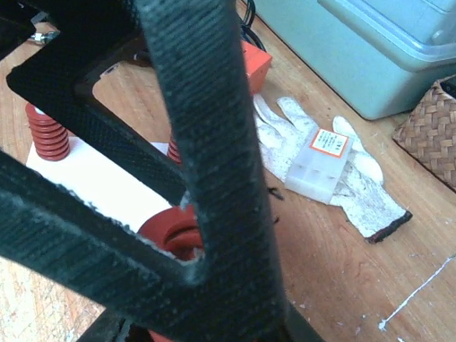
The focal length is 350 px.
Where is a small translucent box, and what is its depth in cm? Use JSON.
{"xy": [316, 168], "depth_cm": 35.4}
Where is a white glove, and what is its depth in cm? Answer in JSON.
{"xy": [373, 212], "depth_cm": 35.5}
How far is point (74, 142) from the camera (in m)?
0.340
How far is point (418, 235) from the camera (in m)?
0.356
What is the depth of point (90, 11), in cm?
9.5
